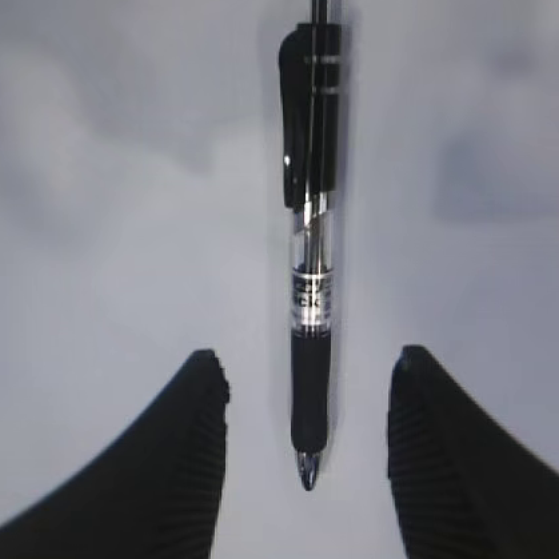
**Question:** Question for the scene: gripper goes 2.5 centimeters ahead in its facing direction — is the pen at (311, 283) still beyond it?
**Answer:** yes

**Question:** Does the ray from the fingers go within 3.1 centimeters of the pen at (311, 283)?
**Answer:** yes

